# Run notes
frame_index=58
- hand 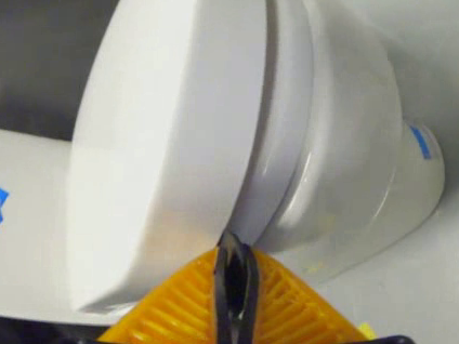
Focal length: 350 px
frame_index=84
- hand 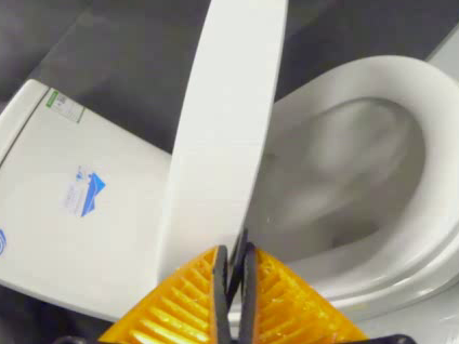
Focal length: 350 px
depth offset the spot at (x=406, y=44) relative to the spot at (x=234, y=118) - 54.3 cm
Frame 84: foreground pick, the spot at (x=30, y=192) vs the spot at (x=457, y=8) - the spot at (x=30, y=192)
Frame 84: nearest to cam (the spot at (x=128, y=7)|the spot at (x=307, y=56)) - the spot at (x=128, y=7)
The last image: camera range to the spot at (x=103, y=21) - 56.0 cm
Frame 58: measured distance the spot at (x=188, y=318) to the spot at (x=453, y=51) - 47.4 cm
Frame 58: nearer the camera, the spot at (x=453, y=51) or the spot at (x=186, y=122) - the spot at (x=186, y=122)
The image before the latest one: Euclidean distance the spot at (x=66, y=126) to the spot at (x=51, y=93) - 9.5 cm
